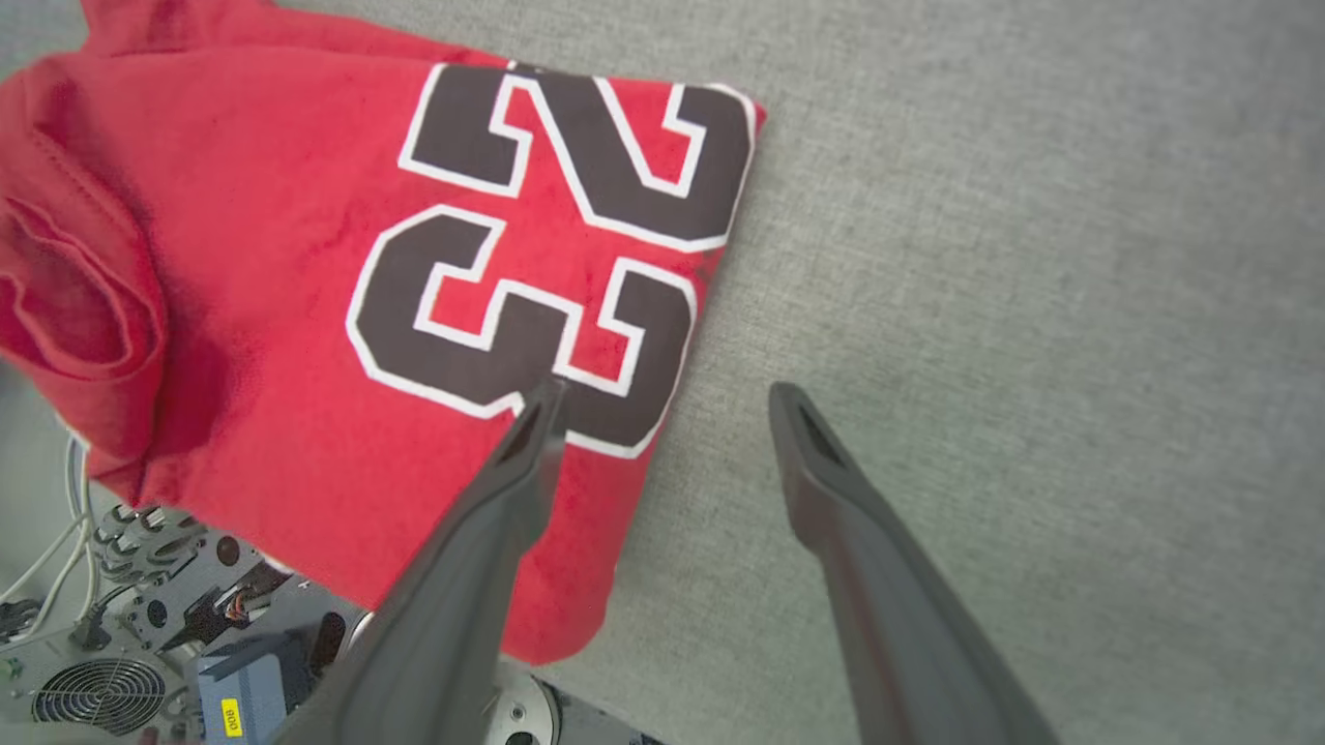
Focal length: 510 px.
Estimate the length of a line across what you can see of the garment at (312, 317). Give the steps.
Physical span ≈ 14.6 cm
Edge pixels: (241, 534), (405, 35)
Span in pixels = sqrt((405 - 241)^2 + (534 - 35)^2) = 525 px
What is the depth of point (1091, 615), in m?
0.119
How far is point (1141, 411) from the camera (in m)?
0.115
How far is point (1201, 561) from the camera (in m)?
0.113
